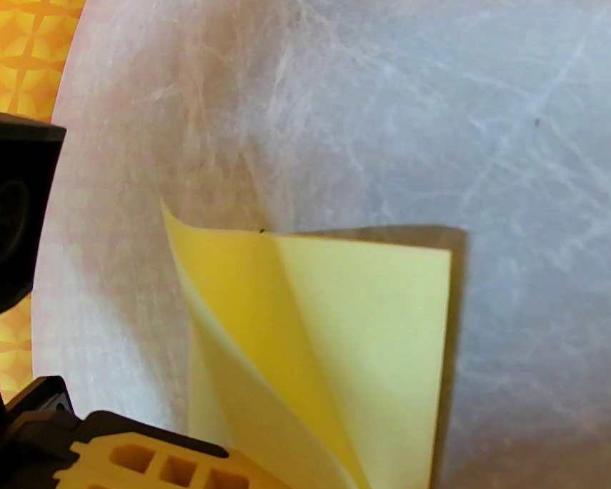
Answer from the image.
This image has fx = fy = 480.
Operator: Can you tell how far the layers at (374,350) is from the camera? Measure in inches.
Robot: 3.4
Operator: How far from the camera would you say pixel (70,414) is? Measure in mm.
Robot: 107
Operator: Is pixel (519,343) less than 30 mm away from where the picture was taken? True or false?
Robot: False
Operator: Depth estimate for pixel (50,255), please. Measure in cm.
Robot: 39.1
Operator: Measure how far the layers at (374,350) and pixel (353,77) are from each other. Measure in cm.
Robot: 5.9
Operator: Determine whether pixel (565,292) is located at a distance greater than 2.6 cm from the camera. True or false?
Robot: True
